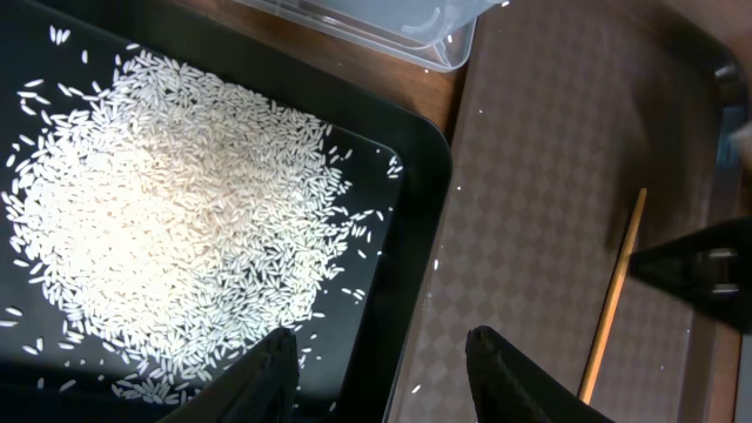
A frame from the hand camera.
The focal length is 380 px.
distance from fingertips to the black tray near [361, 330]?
14.0 cm
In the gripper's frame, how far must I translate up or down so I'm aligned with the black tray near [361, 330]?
9.3 cm down
